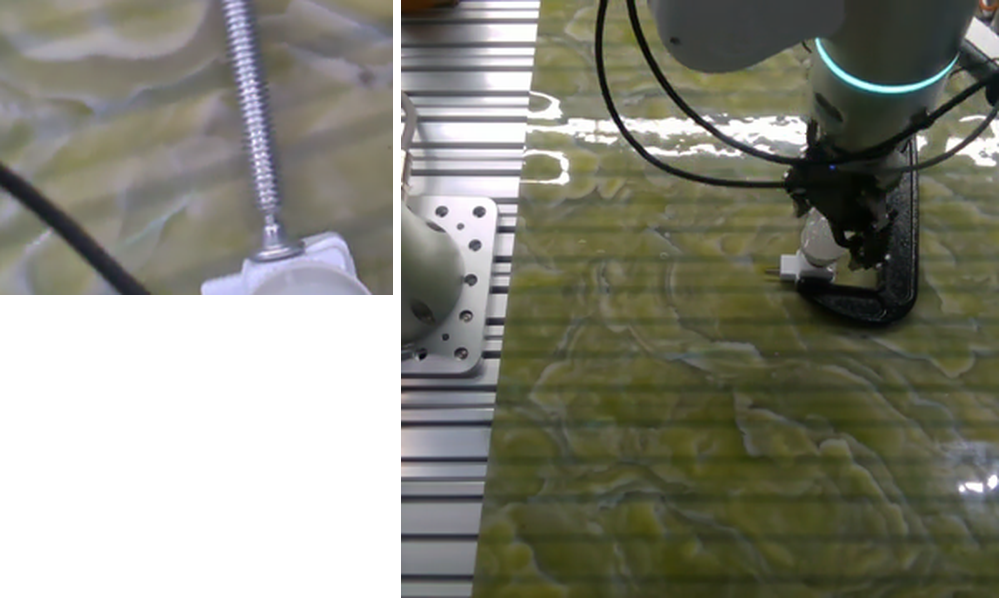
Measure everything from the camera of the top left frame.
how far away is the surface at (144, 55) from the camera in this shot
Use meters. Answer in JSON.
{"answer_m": 0.343}

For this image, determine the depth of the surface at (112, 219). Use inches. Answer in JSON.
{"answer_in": 13.6}

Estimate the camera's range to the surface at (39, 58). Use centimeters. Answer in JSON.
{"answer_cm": 34.9}

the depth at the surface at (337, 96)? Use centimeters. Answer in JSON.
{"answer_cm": 33.4}

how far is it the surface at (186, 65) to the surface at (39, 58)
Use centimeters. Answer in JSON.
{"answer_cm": 6.2}

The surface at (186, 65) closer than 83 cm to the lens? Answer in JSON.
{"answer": true}

